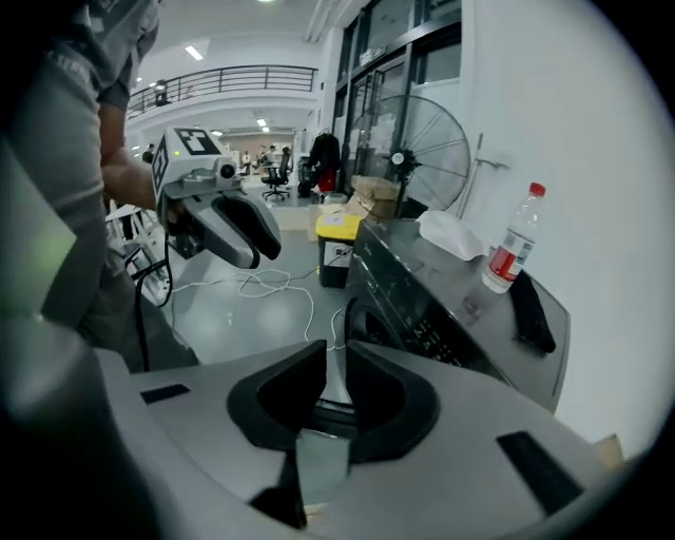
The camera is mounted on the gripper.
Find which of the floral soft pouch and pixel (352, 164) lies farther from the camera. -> Not found.
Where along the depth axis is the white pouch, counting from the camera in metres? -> 0.36 m.
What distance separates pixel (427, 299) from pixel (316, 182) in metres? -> 3.68 m.
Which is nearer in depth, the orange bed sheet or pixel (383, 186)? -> No orange bed sheet visible.
